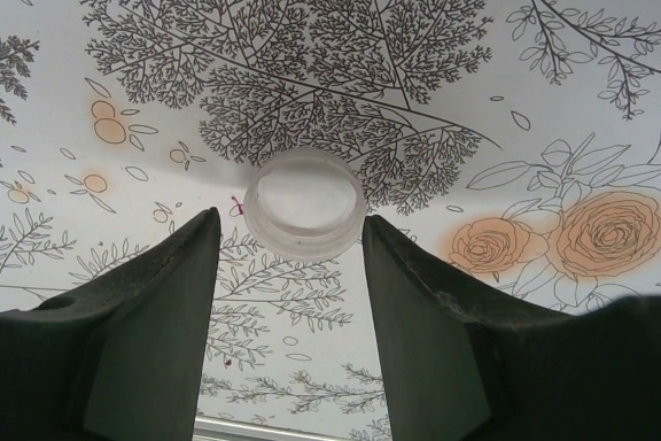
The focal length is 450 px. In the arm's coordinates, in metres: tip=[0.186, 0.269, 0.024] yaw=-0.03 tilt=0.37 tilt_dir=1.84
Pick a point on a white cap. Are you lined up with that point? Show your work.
White cap: at (305, 202)
Where the gripper would land: (295, 201)
Gap right in the picture ≈ 0.004 m
Gap up in the picture ≈ 0.000 m
Picture right, in the arm's axes = (cos(yaw), sin(yaw)) = (cos(-0.03), sin(-0.03)) = (1.000, -0.030)
Picture up, in the arm's axes = (-sin(yaw), cos(yaw)) = (0.030, 1.000)
Move = gap right · picture right + gap up · picture up = 0.004 · (1.000, -0.030) + 0.000 · (0.030, 1.000) = (0.004, 0.000) m
New position = tip + move = (0.186, 0.269) + (0.004, 0.000) = (0.190, 0.269) m
Distance to move = √(0.004² + 0.000²) = 0.004 m
Lined up (within 0.02 m)? 0.004 < 0.02, so yes
